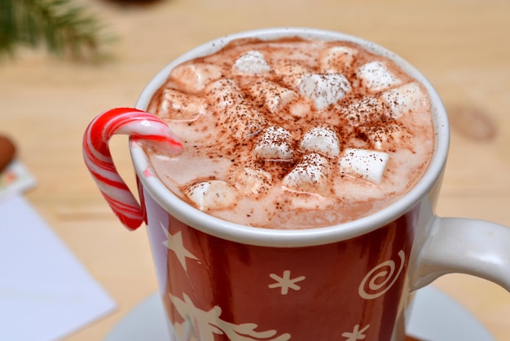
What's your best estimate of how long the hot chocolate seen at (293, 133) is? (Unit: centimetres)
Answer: Measured end to end, the hot chocolate seen at (293, 133) is approximately 7.5 centimetres.
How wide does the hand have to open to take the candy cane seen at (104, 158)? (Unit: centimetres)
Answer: Width-wise, the candy cane seen at (104, 158) comes in at 2.7 centimetres.
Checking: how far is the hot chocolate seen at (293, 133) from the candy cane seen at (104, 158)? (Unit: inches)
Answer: The segment joining the hot chocolate seen at (293, 133) and the candy cane seen at (104, 158) has a length of 2.0 inches.
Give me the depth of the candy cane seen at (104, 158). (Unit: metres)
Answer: Measured from the camera, the candy cane seen at (104, 158) is 0.246 metres away.
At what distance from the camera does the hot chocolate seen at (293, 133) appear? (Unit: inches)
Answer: The estimated depth of the hot chocolate seen at (293, 133) from the camera is 9.5 inches.
